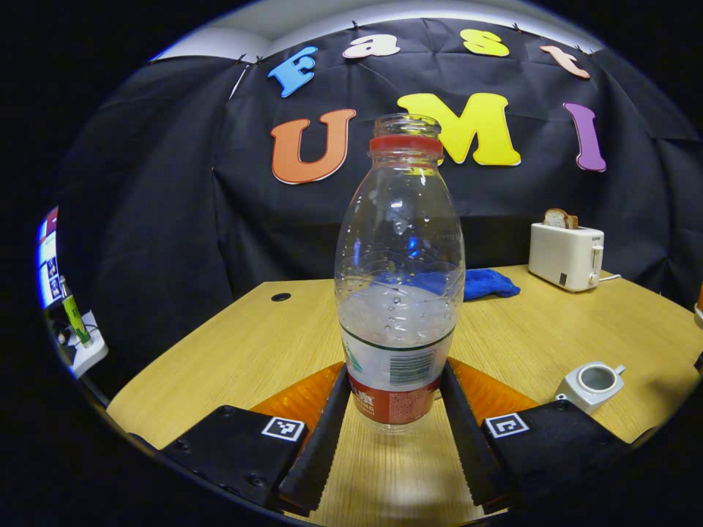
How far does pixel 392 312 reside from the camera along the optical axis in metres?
0.08

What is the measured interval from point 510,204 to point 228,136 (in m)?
0.99

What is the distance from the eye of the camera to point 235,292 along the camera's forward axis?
2.561ft

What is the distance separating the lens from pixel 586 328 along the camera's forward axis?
0.672 ft

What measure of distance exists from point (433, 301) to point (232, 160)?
867 millimetres

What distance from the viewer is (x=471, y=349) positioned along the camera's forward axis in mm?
254

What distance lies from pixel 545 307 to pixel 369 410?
39.0cm

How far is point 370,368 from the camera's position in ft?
0.32

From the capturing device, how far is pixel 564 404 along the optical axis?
4.5 centimetres

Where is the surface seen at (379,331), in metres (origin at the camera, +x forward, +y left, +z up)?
(0.087, -0.010, -0.030)

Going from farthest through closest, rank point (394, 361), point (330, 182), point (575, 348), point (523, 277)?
point (330, 182), point (523, 277), point (575, 348), point (394, 361)

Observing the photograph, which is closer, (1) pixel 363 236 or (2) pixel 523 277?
(1) pixel 363 236

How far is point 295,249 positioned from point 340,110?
519 mm

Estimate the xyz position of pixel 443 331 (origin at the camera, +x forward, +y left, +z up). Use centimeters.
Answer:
(8.8, -3.7, -3.2)

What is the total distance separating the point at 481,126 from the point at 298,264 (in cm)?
72.1

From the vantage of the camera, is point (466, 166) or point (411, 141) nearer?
point (411, 141)

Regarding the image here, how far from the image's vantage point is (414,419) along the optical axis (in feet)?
0.36

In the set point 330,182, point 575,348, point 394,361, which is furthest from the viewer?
point 330,182

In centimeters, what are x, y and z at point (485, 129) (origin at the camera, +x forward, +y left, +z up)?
(48.4, -35.3, 44.4)

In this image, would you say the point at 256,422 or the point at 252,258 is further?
the point at 252,258

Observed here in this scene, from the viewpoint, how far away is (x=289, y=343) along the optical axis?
333mm

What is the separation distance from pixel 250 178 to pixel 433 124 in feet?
2.47

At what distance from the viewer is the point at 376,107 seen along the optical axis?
56.6 centimetres
